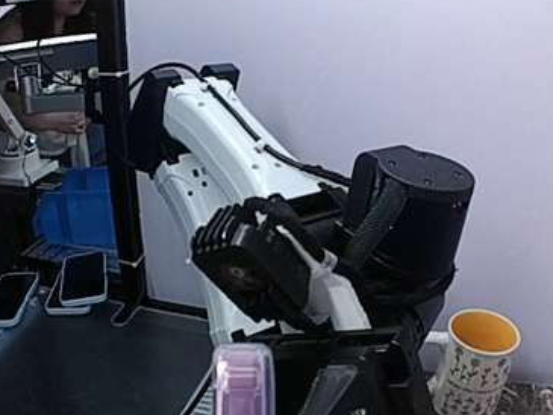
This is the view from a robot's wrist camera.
So how far away from us is the spot at (44,397) in this picture?
[A] 27.3 centimetres
[B] 122.6 centimetres
[C] 259.5 centimetres
[D] 57.9 centimetres

D

What's the camera depth reading for the spot at (118,111)?
[A] 33.2 centimetres
[B] 66.1 centimetres

B

What distance separates the spot at (455,100) from the camera?
[A] 80.3 centimetres
[B] 40.9 centimetres
[C] 57.3 centimetres
[D] 112.6 centimetres

C

